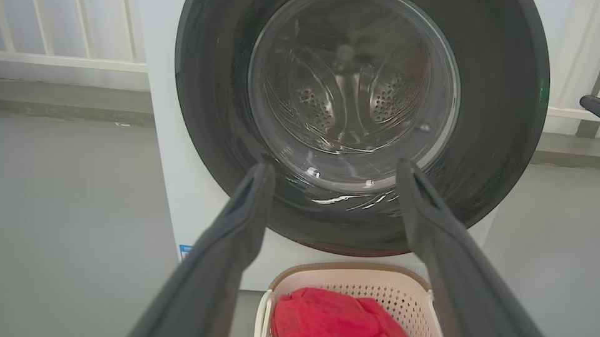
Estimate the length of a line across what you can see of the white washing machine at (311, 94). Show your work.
Real span ≈ 56.9 cm
Endpoints: (151, 94), (548, 94)
Apparent span = 548 − 151 = 397 px
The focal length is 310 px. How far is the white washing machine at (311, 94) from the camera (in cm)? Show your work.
Depth = focal length × real span ÷ apparent span = 310 × 56.9 ÷ 397 = 44.4 cm
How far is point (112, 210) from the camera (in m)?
0.74
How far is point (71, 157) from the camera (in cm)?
89.4
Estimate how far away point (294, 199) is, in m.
0.51
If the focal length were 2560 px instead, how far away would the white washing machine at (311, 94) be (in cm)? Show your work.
Depth = focal length × real span ÷ apparent span = 2560 × 56.9 ÷ 397 = 366.9 cm
